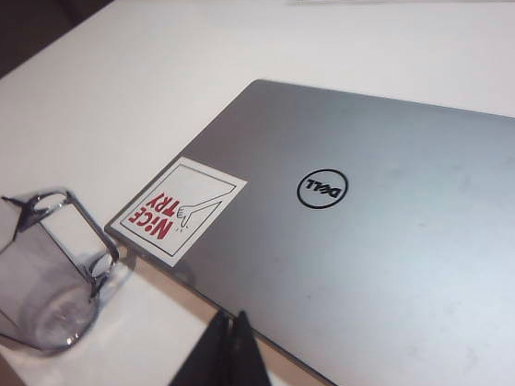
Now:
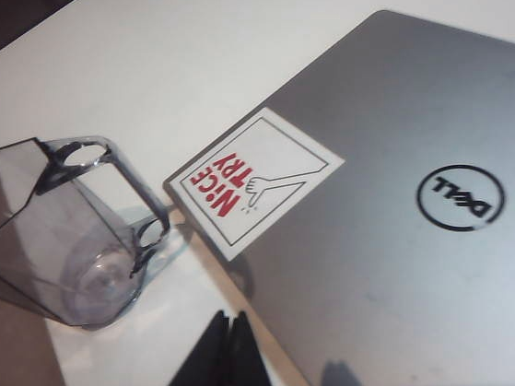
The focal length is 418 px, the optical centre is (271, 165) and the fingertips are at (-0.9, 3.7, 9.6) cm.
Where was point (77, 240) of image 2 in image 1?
[41, 278]
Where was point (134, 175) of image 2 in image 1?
[89, 214]
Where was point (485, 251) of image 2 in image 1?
[341, 216]
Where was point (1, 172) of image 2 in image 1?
out of view
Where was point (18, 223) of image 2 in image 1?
[6, 256]
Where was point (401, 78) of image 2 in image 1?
[276, 122]
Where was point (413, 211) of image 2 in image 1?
[296, 203]
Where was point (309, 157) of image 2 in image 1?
[221, 184]
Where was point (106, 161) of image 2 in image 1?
[68, 202]
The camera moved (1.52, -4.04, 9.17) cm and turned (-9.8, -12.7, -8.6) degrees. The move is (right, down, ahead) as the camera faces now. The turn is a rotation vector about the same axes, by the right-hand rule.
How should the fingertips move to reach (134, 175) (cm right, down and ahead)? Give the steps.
Same point in image 1: (89, 214)
Lens distortion: small
With the camera's turn undone = (89, 214) rotated by (9.8, 12.7, 8.6) degrees = (191, 122)
Shift in x = 191 - 134 = 57 px
Pixels from centre = 191 - 271 = -80 px
Depth = (focal length · move right - pixels from centre · move ahead) / shift = (418 · 1.52 - (-80) · 9.17) / 57 = (635.36 - (-733.6)) / 57 = 1368.96 / 57 = 24.0 cm
Right of the camera = (x - centre x) · depth / focal length = (134 - 271) · 24.0 / 418 = -7.9 cm
Down from the camera = (y - centre y) · depth / focal length = (175 - 165) · 24.0 / 418 = 0.6 cm
Offset = (right, down, depth) - fingertips = (-7.9, 0.6, 24.0) - (-0.9, 3.7, 9.6) = (-7.0, -3.1, 14.4) cm
Between the fingers? no
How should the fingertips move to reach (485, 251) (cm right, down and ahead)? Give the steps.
Same point in image 1: (341, 216)
Lens distortion: small
With the camera's turn undone = (341, 216) rotated by (9.8, 12.7, 8.6) degrees = (437, 163)
Shift in y = 163 - 251 = -88 px
Pixels from centre = 163 - 165 = -2 px
Depth = (focal length · move down - pixels from centre · move ahead) / shift = (418 · (-4.04) - (-2) · 9.17) / (-88) = (-1688.72 - (-18.34)) / (-88) = -1670.38 / (-88) = 19.0 cm
Right of the camera = (x - centre x) · depth / focal length = (485 - 271) · 19.0 / 418 = 9.7 cm
Down from the camera = (y - centre y) · depth / focal length = (251 - 165) · 19.0 / 418 = 3.9 cm
Offset = (right, down, depth) - fingertips = (9.7, 3.9, 19.0) - (-0.9, 3.7, 9.6) = (10.6, 0.2, 9.4) cm
Between the fingers? no
